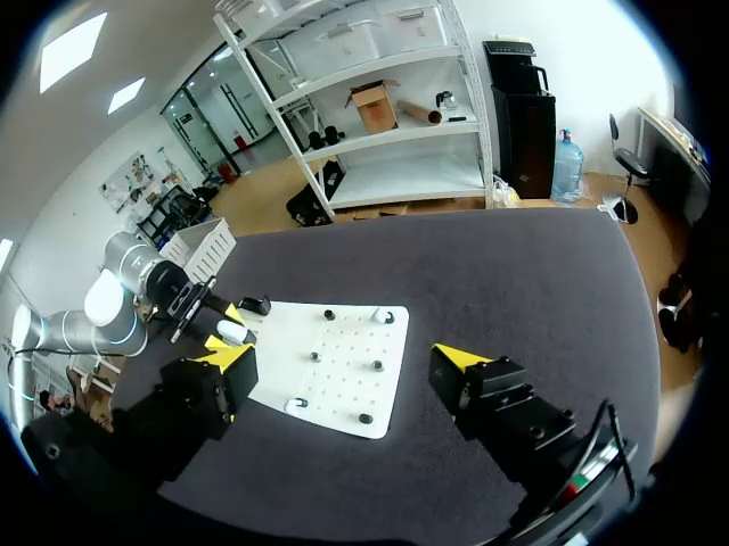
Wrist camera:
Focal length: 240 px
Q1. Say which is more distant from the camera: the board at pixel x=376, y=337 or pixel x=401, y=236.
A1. Pixel x=401, y=236.

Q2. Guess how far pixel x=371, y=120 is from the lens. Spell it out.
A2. One hundred fourteen centimetres.

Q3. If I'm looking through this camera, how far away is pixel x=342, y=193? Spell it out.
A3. One hundred seventy-three centimetres.

